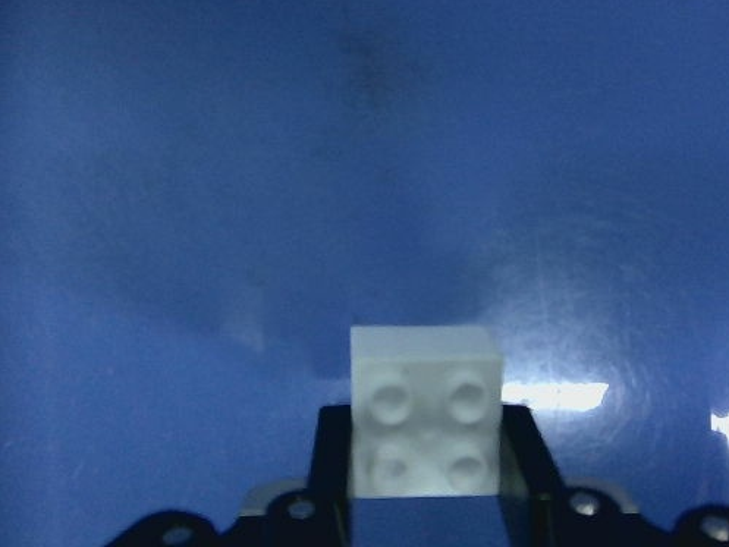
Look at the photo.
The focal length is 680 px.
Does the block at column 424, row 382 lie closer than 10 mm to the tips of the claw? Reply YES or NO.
NO.
